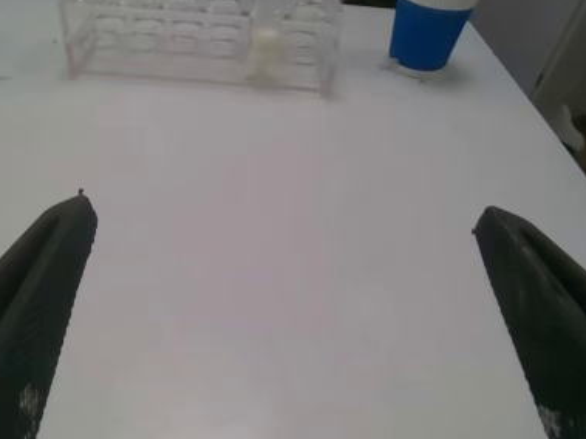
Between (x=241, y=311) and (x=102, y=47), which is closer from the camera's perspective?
(x=241, y=311)

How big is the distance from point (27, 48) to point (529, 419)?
1.667 ft

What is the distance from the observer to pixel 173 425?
220 mm

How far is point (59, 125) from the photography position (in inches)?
15.04

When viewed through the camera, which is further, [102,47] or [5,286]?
[102,47]

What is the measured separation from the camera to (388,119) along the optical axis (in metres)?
0.45

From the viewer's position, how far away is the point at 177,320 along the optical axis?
0.862 ft

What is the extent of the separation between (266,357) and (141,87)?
29.0cm

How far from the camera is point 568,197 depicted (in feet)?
1.28

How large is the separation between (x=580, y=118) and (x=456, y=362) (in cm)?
194.7

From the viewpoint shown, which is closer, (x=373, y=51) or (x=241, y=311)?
(x=241, y=311)

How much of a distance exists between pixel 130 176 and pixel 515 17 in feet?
4.87

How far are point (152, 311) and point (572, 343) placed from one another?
21.9 centimetres

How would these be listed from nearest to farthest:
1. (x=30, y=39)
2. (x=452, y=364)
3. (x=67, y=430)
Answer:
(x=67, y=430)
(x=452, y=364)
(x=30, y=39)

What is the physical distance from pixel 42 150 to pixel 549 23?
1535 millimetres

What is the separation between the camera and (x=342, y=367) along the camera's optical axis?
25.6 centimetres

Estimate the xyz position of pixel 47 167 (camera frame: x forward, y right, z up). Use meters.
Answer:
(0.342, -0.174, 0.037)

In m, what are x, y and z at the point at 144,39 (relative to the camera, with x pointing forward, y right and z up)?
(0.446, -0.134, 0.162)

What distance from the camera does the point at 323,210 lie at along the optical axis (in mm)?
344

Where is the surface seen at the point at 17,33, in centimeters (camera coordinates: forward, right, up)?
(49.5, -28.3, 19.2)

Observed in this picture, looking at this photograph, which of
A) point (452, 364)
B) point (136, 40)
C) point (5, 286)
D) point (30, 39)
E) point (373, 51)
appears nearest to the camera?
point (5, 286)

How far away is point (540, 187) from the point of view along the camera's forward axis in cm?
39.6

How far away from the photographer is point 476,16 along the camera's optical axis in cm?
153.1
